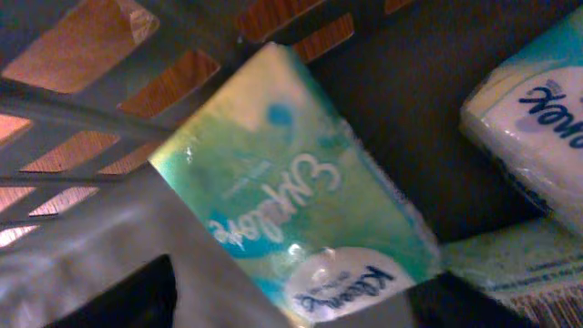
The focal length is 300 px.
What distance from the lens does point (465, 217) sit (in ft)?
0.318

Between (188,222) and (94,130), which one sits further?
(188,222)

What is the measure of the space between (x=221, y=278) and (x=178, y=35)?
3.78 inches

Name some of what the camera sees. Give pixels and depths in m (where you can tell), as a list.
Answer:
- green Kleenex tissue pack (291, 200)
- dark basket (83, 101): 0.069 m

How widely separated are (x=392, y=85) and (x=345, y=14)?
0.030 meters

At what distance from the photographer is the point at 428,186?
3.92 inches

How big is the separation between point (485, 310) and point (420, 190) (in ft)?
0.142

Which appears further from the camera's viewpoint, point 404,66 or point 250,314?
point 250,314

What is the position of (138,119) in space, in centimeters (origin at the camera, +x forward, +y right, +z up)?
(8.6, -4.5, 1.3)

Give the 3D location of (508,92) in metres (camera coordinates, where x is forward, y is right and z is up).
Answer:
(0.079, 0.058, 0.019)

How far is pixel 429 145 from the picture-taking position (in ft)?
0.324

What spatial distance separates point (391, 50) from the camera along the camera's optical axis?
0.099m

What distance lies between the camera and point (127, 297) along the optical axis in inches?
2.69

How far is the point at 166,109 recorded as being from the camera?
0.087 meters

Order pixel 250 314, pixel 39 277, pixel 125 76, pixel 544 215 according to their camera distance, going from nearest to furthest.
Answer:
pixel 125 76 → pixel 544 215 → pixel 250 314 → pixel 39 277

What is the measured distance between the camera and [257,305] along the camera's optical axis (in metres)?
0.120

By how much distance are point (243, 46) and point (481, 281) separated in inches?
3.63

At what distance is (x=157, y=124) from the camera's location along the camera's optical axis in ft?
0.302
